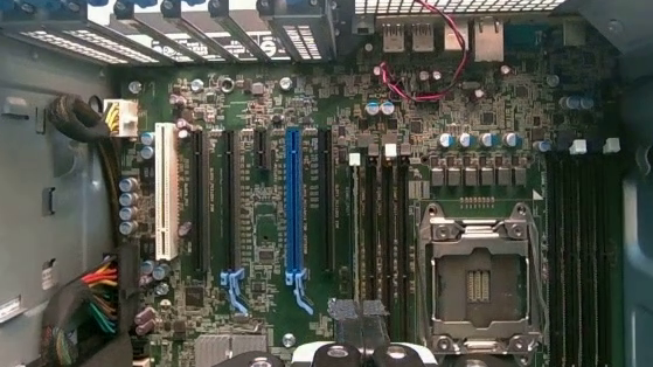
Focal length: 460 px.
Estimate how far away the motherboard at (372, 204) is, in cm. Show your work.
Physical size ≈ 32.3 cm
Opposite edges: (122, 207), (620, 202)
Apparent size = sqrt((620 - 122)^2 + (207 - 202)^2) = 498 px
Distance = focal length * physical size / apparent size = 460 * 32.3 / 498 = 29.8 cm
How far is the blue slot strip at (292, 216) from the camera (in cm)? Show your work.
Physical size ≈ 11.1 cm
Opposite edges: (287, 129), (299, 306)
Apparent size = sqrt((299 - 287)^2 + (306 - 129)^2) = 177 px
Distance = focal length * physical size / apparent size = 460 * 11.1 / 177 = 28.8 cm
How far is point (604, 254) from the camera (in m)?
0.289
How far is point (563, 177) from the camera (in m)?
0.294
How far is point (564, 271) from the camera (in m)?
0.292
